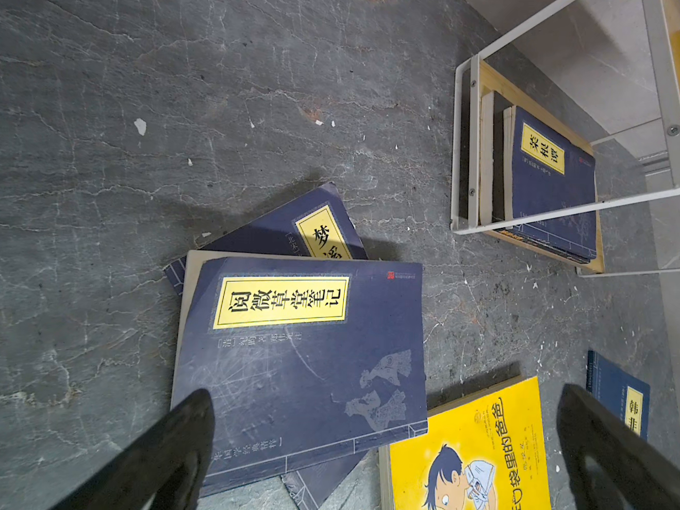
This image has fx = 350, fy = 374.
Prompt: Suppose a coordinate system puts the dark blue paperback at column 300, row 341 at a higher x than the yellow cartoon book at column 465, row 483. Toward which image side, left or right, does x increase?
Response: left

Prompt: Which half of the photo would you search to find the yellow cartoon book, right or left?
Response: right

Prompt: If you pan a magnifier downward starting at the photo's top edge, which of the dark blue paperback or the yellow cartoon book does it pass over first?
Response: the dark blue paperback

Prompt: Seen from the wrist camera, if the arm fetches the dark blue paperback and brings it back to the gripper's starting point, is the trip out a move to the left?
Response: yes

